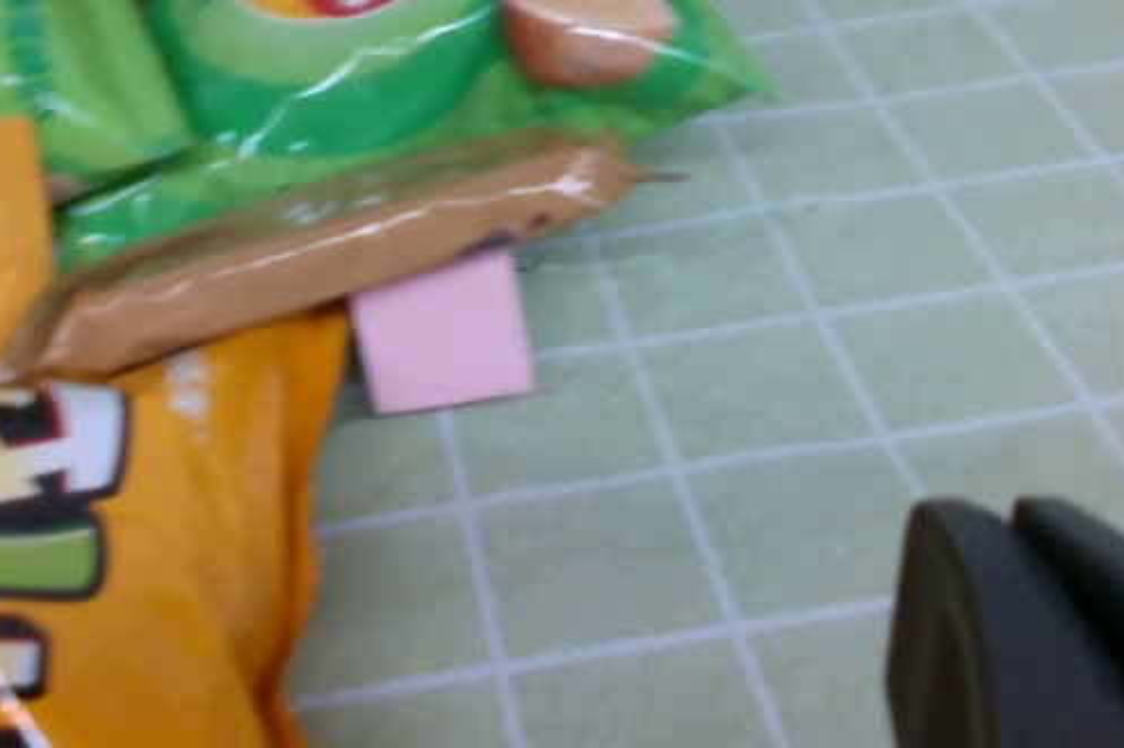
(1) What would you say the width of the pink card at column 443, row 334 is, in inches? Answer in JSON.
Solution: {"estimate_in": 1.5}
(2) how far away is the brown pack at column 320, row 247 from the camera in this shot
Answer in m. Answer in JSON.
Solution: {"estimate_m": 0.278}
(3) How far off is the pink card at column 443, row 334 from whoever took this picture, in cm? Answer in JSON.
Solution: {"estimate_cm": 29.7}
